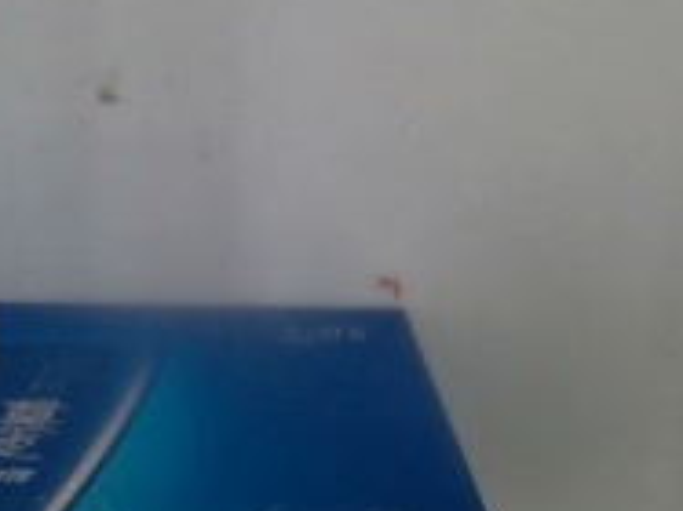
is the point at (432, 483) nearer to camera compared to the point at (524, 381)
Yes.
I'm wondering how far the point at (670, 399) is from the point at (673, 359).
1.9 centimeters.
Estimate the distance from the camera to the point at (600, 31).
30.6 centimeters.
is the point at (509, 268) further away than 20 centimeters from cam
Yes.
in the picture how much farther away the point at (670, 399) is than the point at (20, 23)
6.9 centimeters.
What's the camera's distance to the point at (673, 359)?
35.0 centimeters.
